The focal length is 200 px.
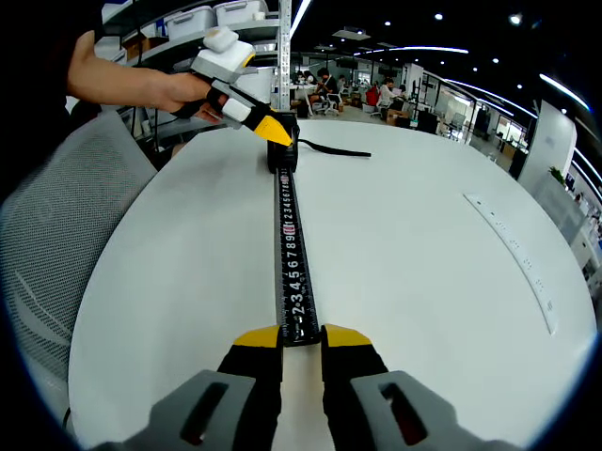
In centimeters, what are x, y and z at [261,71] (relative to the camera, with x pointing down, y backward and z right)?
(-92.8, -85.1, -25.1)

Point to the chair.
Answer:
(56, 236)

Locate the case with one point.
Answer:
(283, 151)

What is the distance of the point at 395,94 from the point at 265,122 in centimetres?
535.6

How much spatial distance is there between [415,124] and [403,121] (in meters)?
0.344

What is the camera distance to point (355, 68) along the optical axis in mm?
4208

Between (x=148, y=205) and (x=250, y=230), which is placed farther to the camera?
(x=148, y=205)

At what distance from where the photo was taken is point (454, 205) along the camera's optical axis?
247 mm

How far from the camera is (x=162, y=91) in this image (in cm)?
16.3

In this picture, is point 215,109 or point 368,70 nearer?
point 215,109

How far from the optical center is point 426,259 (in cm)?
17.1

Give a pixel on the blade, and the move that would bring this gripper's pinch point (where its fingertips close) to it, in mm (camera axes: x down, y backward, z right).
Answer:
(290, 255), offset (-44, -34, -16)

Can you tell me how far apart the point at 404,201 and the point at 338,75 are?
610.2 centimetres

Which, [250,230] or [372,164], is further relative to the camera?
[372,164]

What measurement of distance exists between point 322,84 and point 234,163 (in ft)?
14.077

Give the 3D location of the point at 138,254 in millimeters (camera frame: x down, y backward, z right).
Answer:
(24, -166, -187)

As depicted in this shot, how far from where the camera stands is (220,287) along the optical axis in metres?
0.148

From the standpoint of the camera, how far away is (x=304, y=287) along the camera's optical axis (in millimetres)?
138

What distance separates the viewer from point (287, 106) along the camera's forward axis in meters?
0.900

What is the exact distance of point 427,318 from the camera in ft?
0.419

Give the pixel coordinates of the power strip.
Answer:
(516, 251)

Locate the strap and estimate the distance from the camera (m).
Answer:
(334,149), 0.341 m
